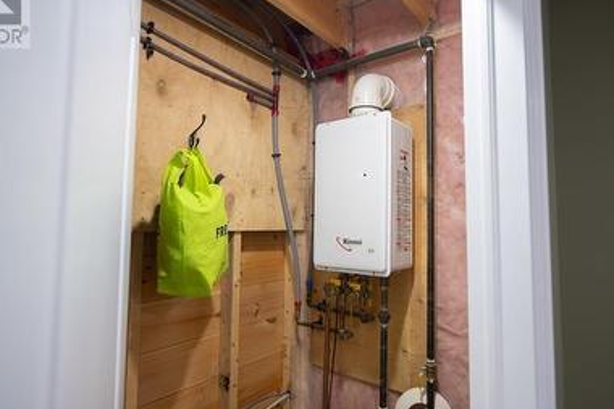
[request] how long is the green drawstring bag located at (191, 228)
In m, please.
[reply] 0.45
[request] Width of the green drawstring bag located at (191, 228) please. In m, please.
[reply] 0.20
